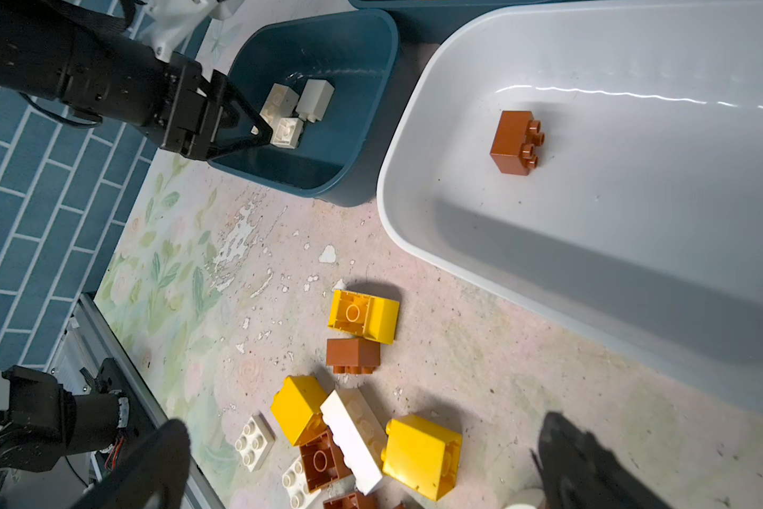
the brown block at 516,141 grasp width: 2.6 centimetres
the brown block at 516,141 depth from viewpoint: 23.9 centimetres
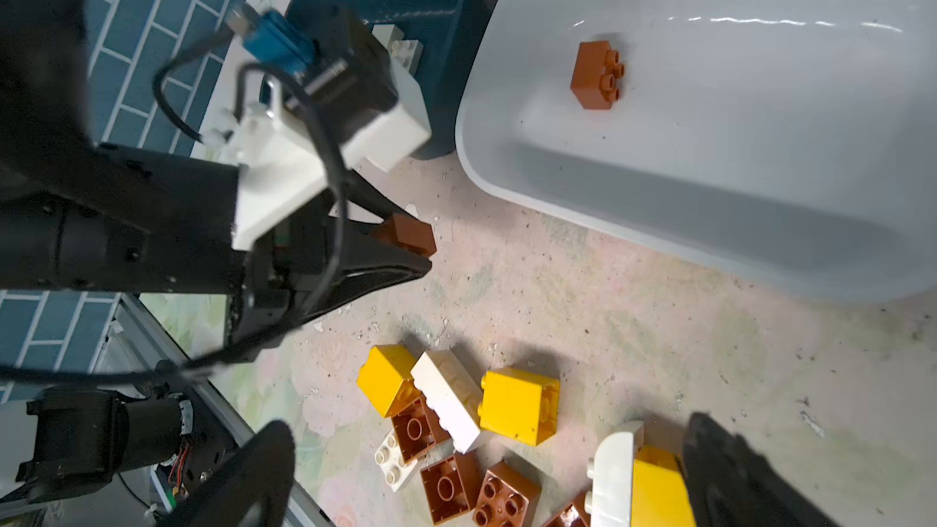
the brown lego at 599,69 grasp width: 2.9 centimetres
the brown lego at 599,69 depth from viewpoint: 25.6 centimetres
